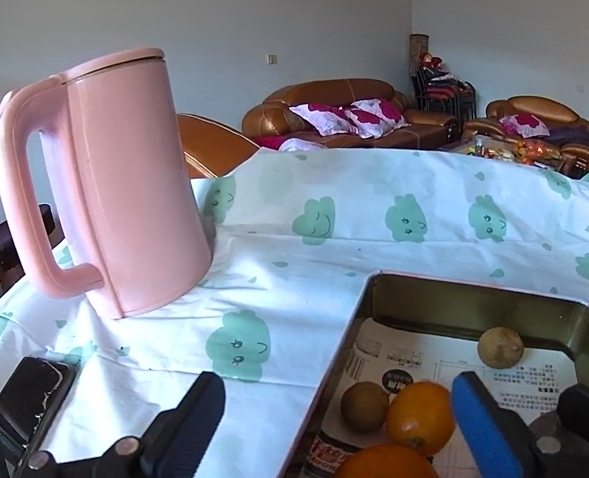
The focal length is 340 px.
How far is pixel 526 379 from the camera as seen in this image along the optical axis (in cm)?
15.9

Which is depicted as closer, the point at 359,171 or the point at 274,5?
the point at 359,171

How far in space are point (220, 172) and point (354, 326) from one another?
98.7 centimetres

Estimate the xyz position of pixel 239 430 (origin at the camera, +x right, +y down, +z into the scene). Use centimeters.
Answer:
(-3.2, 10.2, 16.1)

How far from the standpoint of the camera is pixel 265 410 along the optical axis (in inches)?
6.77

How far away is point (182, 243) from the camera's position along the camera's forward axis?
0.294 m

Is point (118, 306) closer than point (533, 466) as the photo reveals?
No

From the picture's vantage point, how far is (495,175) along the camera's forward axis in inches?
13.54

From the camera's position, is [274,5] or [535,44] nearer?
[274,5]

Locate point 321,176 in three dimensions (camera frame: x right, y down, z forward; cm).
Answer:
(2.9, -7.0, 37.6)

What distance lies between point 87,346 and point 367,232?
0.284m

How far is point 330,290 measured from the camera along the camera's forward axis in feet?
0.835

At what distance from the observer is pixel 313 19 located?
9.158 ft

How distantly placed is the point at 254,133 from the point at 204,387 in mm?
2582

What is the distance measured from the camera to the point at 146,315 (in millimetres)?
268

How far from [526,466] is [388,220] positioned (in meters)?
0.310

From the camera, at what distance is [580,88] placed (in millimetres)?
2658
